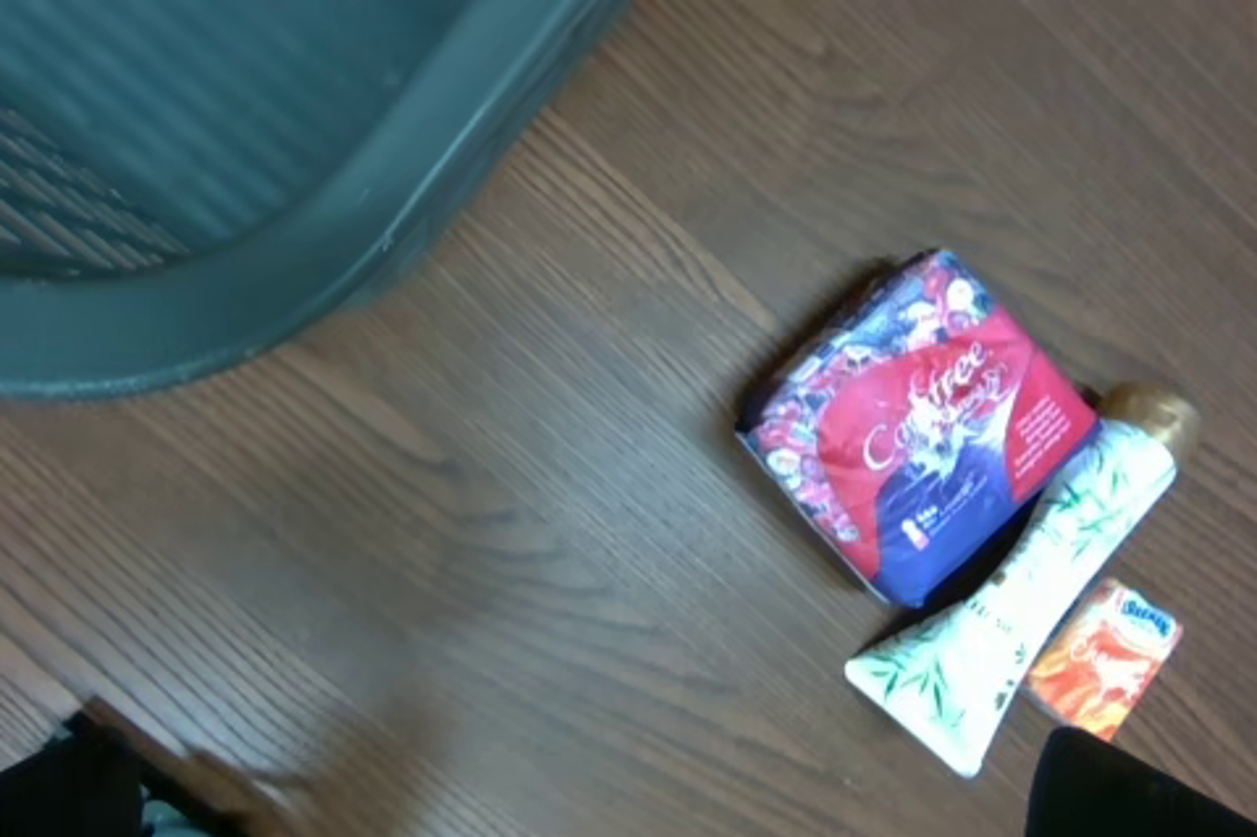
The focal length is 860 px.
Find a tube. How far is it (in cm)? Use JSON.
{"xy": [943, 673], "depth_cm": 40.4}
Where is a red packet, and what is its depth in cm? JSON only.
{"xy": [1106, 654], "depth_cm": 42.6}
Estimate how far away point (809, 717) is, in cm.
44.2
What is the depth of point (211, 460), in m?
0.40
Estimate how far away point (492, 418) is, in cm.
41.6
